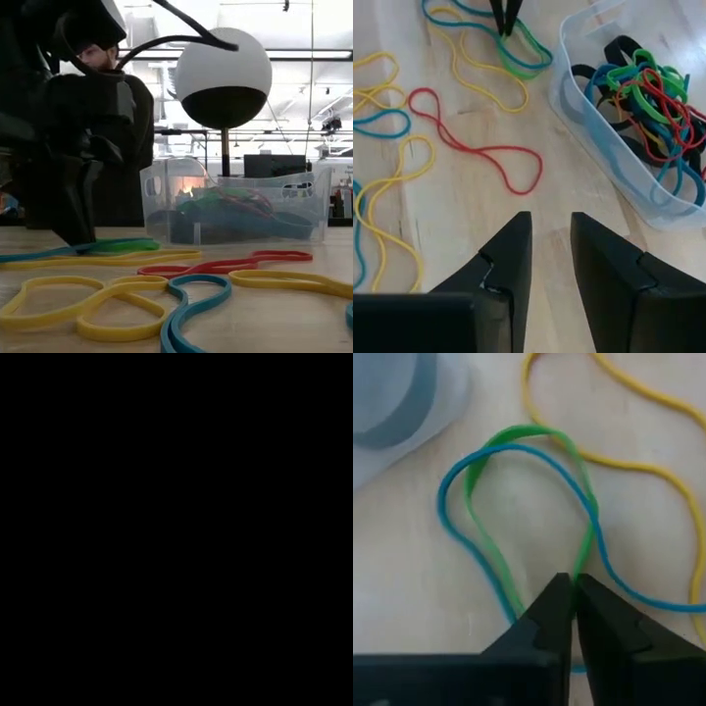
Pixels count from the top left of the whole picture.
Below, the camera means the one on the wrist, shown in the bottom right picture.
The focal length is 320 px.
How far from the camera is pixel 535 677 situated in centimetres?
3.5

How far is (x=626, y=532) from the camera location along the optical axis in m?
0.106

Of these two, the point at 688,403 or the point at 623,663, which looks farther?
the point at 688,403

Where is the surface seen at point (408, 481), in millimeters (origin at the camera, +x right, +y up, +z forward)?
(-44, 18, 117)

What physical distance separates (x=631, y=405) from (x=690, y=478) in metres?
0.032

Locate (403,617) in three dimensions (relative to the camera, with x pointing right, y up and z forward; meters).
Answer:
(-0.044, -0.031, 0.113)

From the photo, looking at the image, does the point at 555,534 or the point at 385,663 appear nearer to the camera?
the point at 385,663

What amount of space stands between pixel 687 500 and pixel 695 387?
0.130ft

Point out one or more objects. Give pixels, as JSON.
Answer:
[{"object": "green rubber band", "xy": [521, 500]}, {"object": "blue band", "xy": [662, 605]}]

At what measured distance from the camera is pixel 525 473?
112 millimetres

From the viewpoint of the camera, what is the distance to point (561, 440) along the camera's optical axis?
0.365 ft

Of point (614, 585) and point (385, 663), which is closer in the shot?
point (385, 663)

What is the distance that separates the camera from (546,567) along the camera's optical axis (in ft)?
0.356

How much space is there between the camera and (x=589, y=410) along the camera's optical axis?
0.111m

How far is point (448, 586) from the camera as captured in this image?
0.112m

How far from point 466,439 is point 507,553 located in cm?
4.4

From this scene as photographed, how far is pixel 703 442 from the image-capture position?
105 millimetres

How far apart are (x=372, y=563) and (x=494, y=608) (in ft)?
0.156
